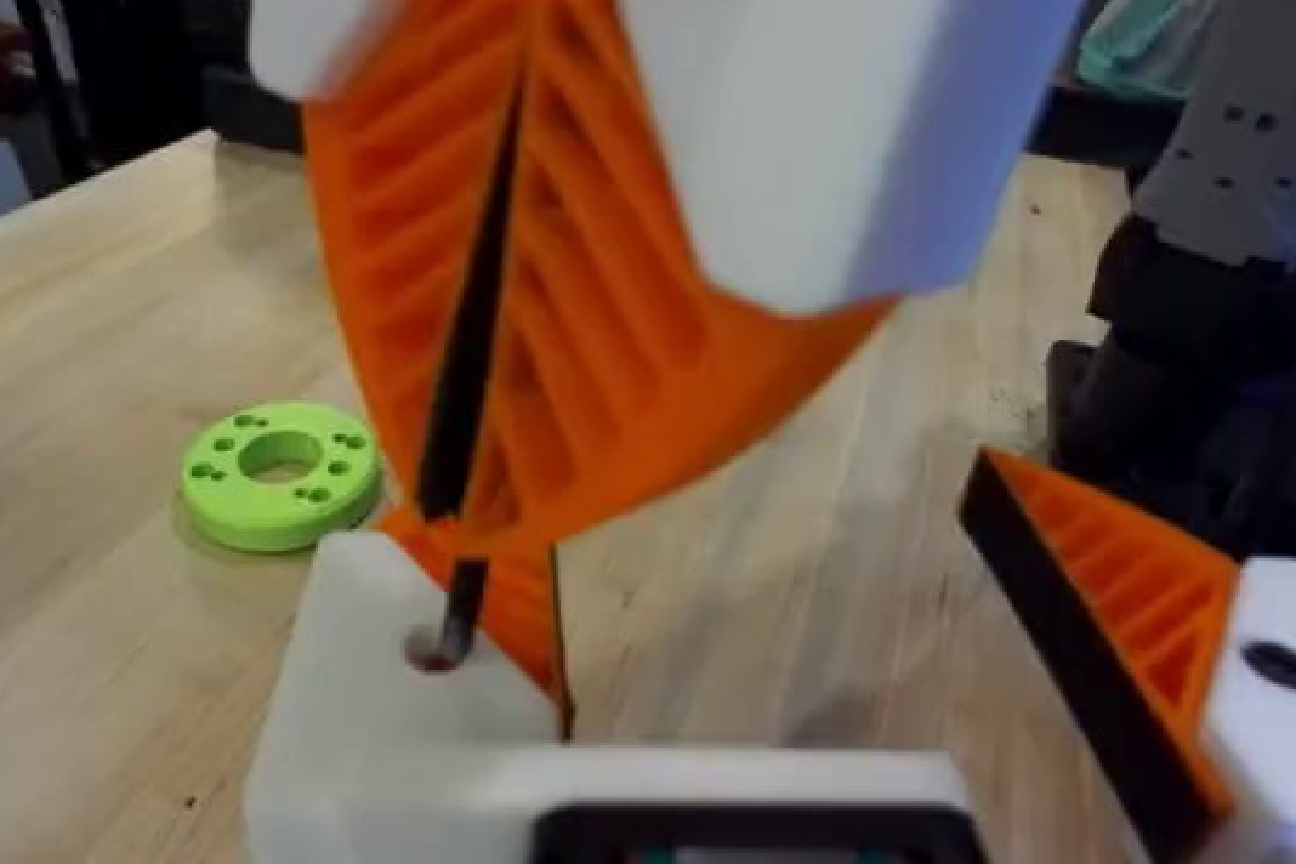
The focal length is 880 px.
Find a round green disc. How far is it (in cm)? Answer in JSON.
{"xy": [282, 462], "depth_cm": 42.9}
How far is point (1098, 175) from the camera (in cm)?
82.7
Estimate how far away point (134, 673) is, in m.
0.334
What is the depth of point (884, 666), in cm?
35.6
